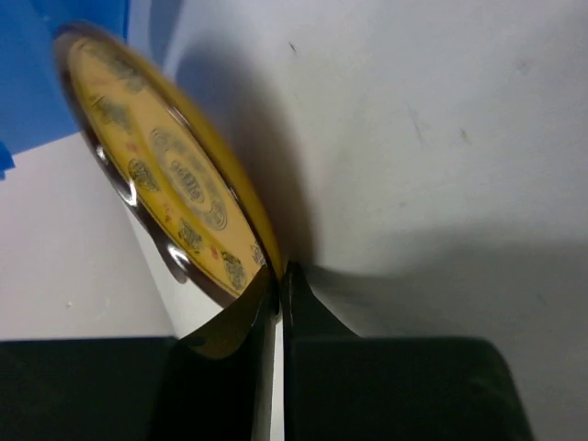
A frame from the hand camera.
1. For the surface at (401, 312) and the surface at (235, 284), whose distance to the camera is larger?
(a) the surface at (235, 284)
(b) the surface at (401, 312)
a
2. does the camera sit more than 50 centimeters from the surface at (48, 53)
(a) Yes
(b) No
b
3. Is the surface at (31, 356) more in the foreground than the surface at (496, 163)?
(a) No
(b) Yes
b
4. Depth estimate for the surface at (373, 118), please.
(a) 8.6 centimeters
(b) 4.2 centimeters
a
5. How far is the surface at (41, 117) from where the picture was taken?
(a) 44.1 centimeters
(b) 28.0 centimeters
b
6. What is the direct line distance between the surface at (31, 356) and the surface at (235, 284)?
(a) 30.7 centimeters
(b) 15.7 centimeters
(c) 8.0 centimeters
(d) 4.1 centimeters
b
